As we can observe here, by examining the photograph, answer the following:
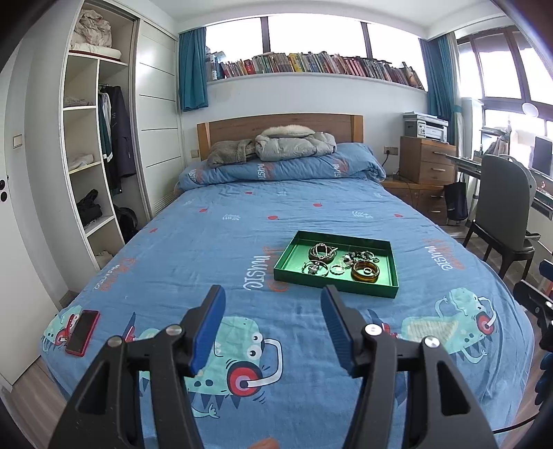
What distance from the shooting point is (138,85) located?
1058 millimetres

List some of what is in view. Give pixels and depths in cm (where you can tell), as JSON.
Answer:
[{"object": "bed", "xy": [214, 242], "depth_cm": 71.8}, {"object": "red phone", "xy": [82, 332]}]

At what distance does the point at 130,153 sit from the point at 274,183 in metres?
1.090

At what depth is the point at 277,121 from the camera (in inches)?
68.44

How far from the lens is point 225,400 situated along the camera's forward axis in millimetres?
257

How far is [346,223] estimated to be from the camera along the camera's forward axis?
794 millimetres

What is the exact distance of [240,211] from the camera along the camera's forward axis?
0.973m

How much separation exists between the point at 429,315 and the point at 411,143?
1866mm

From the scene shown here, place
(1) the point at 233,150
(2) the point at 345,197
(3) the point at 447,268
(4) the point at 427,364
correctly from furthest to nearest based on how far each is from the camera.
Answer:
1. (1) the point at 233,150
2. (2) the point at 345,197
3. (3) the point at 447,268
4. (4) the point at 427,364

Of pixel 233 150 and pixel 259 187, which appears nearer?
pixel 259 187

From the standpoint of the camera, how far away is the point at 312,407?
240mm

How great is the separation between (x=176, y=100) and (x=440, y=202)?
2817 mm

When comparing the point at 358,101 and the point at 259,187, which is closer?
the point at 259,187

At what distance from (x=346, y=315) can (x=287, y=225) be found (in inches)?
28.06

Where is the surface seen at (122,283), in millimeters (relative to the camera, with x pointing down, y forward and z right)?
(159, 530, -476)

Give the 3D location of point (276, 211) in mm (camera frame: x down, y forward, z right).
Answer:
(-92, 937, 13)

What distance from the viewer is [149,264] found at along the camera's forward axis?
0.616 meters

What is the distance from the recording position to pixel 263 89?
1653mm
